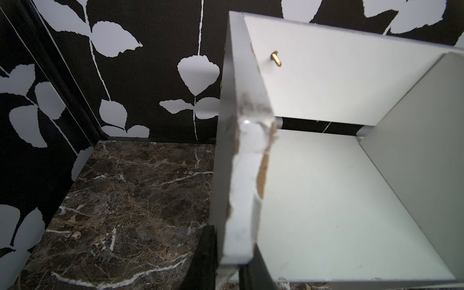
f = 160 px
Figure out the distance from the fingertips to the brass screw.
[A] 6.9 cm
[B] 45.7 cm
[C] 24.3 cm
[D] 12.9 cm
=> [D]
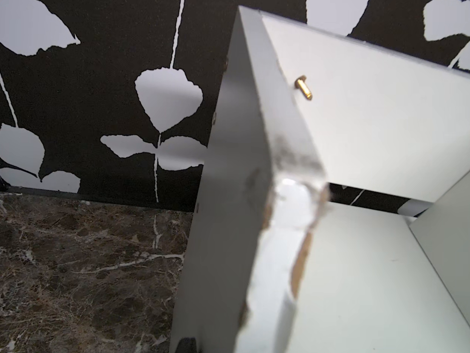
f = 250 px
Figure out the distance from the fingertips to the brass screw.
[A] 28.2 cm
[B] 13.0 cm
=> [B]
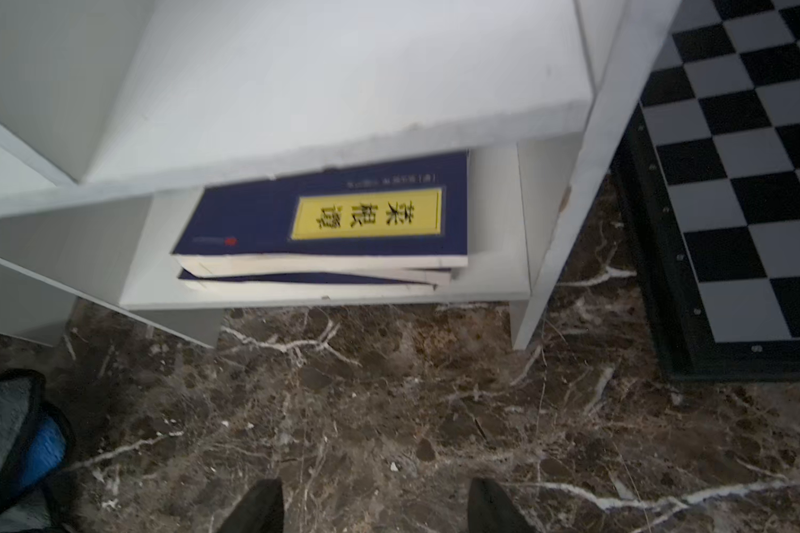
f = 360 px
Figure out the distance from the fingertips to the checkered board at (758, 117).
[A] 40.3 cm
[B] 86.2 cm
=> [A]
